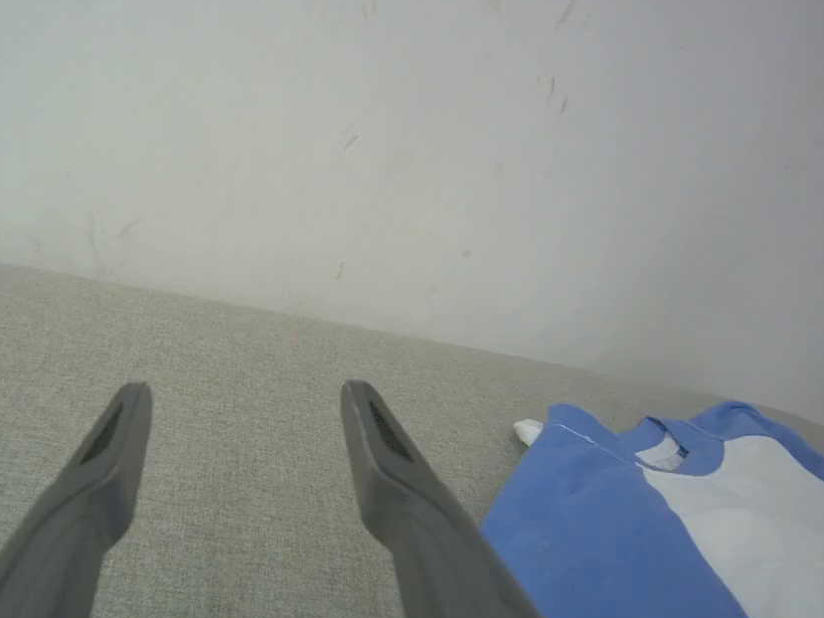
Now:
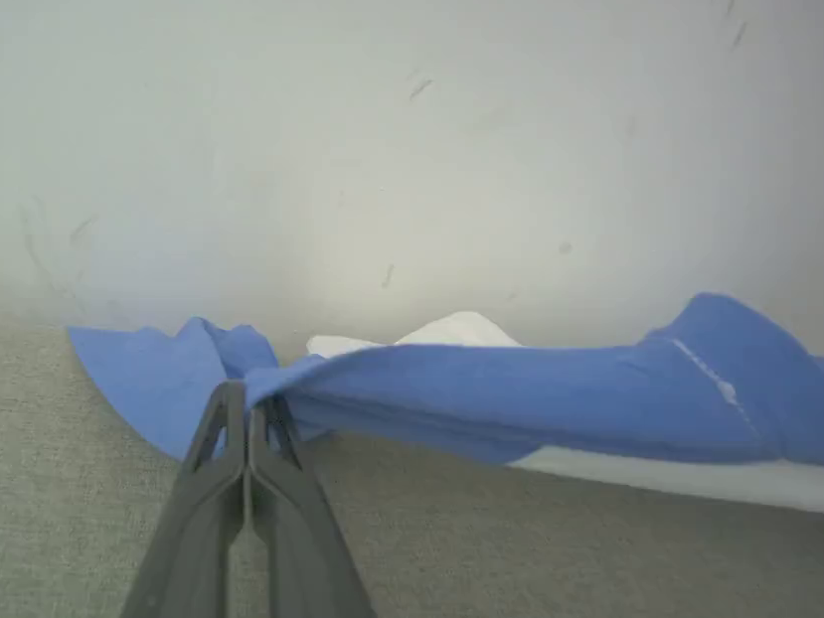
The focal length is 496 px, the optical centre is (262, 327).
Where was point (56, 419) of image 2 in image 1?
[120, 314]
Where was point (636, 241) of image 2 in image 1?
[509, 245]
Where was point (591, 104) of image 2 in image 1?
[462, 150]
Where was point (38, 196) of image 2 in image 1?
[101, 203]
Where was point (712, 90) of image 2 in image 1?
[540, 141]
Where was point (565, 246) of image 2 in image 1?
[459, 247]
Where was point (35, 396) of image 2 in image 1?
[107, 305]
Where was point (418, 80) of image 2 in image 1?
[350, 134]
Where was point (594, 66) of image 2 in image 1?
[460, 126]
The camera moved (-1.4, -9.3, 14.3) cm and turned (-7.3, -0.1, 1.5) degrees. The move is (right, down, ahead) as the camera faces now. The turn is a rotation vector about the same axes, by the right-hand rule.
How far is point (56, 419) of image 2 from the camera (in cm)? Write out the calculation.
Same point in image 1: (120, 314)
Lens distortion: small
With the camera's turn undone = (120, 314) rotated by (7.3, 0.1, -1.5) degrees = (118, 254)
Shift in y = 254 - 419 = -165 px
Pixels from centre = 254 - 327 = -73 px
Depth = (focal length * move down - pixels from centre * move ahead) / shift = (496 * (-9.3) - (-73) * 14.3) / (-165) = (-4612.8 - (-1043.9)) / (-165) = -3568.9 / (-165) = 21.6 cm
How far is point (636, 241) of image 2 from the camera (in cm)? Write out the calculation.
Same point in image 1: (509, 245)
Lens distortion: too large to triangulate
Depth by eye: about 33.9 cm
